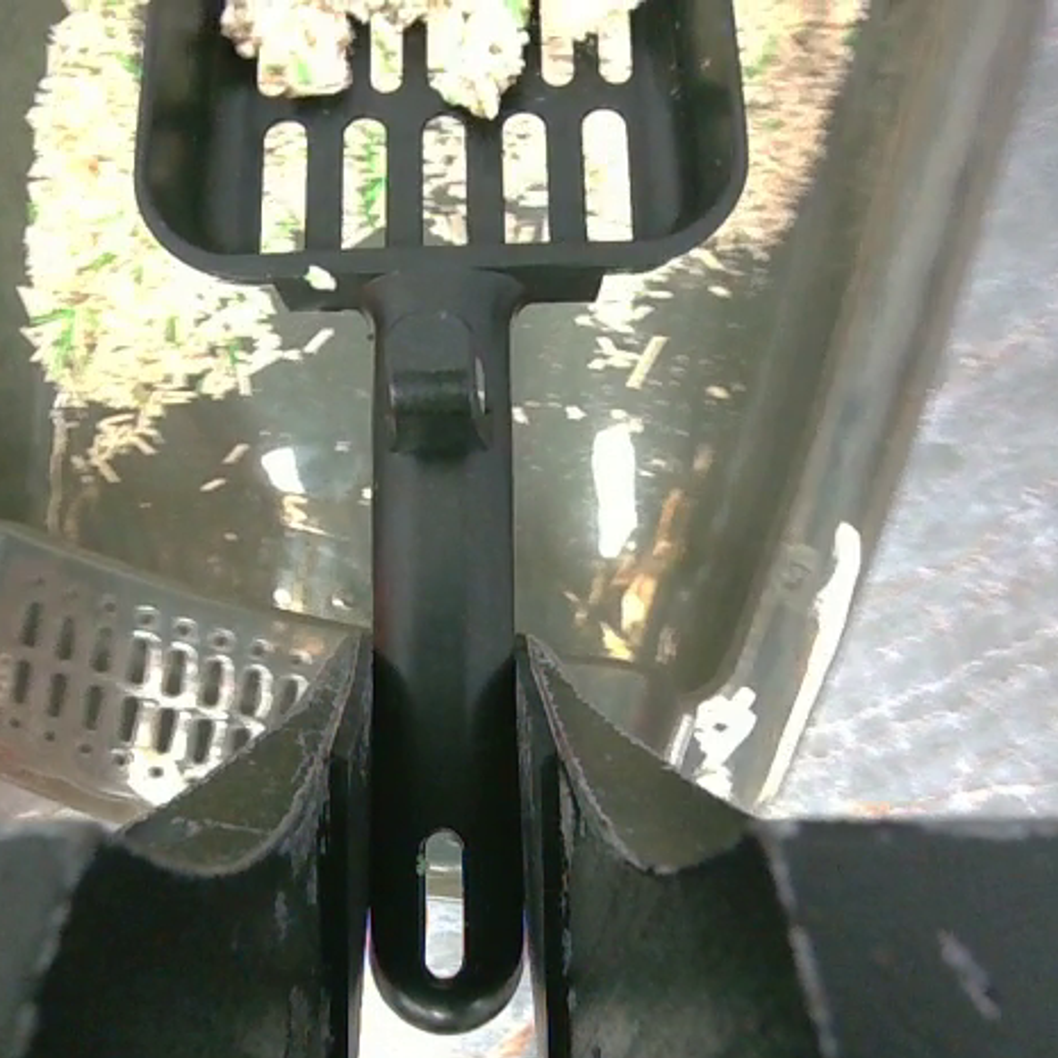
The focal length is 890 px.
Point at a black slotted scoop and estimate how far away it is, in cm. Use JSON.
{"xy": [440, 306], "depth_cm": 13.8}
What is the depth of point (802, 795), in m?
0.296
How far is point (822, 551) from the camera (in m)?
0.195
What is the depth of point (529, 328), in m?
0.271
